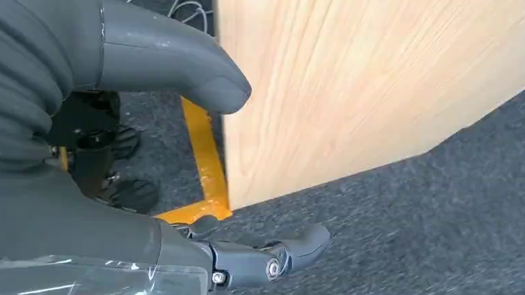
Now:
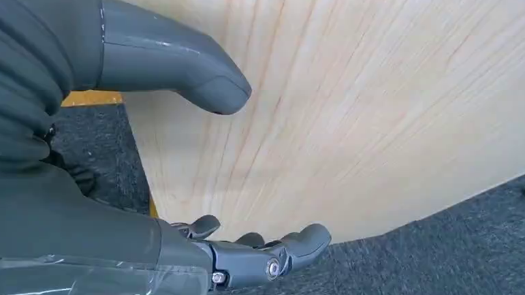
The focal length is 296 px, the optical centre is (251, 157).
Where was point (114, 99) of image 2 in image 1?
hidden
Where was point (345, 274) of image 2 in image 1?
[394, 193]
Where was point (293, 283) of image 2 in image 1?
[343, 207]
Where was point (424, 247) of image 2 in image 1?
[472, 159]
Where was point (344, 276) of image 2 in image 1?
[393, 196]
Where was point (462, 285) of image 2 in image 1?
[516, 191]
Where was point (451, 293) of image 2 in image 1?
[505, 200]
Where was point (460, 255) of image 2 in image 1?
[511, 162]
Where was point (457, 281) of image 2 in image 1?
[511, 187]
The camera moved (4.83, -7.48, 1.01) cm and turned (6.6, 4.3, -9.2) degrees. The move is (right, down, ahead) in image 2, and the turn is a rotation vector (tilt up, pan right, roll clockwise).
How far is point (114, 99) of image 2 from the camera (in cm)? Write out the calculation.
Match in image 1: hidden, so can't triangulate
Depth ≈ 82.3 cm
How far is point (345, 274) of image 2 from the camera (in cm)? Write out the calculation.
Match in image 1: (394, 193)
Lens distortion: small
Without the rotation = (394, 193) rotated by (-6.6, -4.3, 9.2) degrees = (361, 247)
Parallax in y = 247 - 274 = -27 px
Pixels from centre = 247 - 157 = 90 px
Depth = (focal length × move down - pixels from centre × move ahead) / parallax = (296 × (-7.48) - 90 × 1.01) / (-27) = (-2214.08 - 90.9) / (-27) = -2304.98 / (-27) = 85.4 cm
